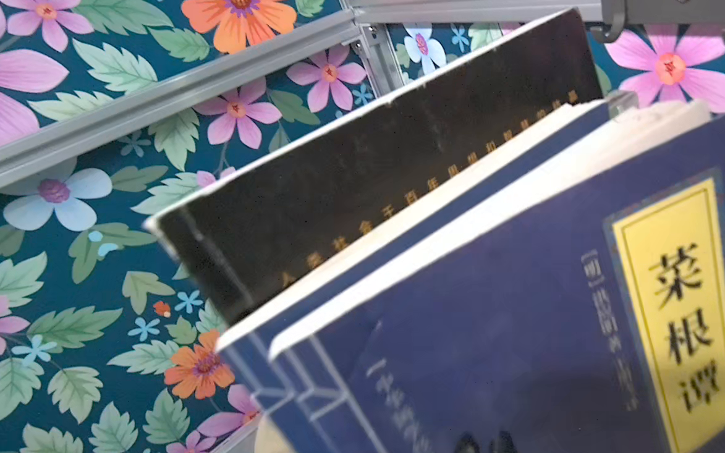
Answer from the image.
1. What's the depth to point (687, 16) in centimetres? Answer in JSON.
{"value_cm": 18.3}
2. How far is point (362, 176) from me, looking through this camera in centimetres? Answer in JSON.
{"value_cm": 12.5}
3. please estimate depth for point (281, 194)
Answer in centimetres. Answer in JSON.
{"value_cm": 12.0}
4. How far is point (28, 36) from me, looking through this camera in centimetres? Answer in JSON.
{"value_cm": 48.5}
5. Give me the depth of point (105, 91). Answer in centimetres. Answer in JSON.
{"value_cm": 51.8}
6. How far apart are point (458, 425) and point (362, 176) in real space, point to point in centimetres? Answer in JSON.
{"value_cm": 6.9}
